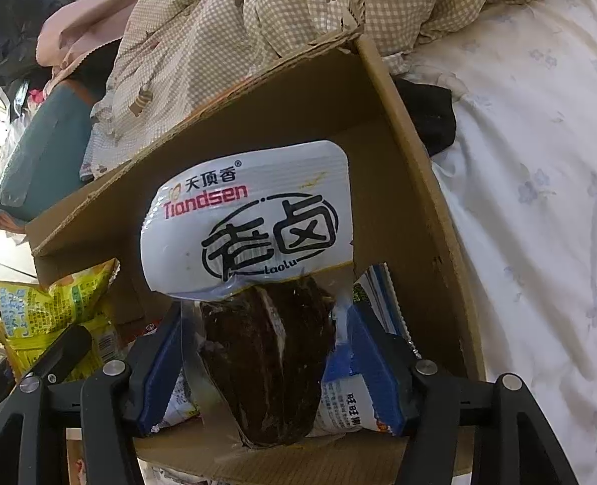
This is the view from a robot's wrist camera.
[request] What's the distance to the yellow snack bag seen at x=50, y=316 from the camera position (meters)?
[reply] 0.13 m
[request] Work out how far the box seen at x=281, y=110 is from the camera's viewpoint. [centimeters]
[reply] 13 cm
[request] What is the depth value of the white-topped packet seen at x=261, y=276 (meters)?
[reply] 0.10 m
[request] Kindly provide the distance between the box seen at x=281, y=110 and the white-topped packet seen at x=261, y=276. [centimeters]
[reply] 8 cm
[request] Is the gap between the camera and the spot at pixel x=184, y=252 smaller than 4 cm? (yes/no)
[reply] no
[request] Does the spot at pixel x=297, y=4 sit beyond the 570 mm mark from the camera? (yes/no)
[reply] no
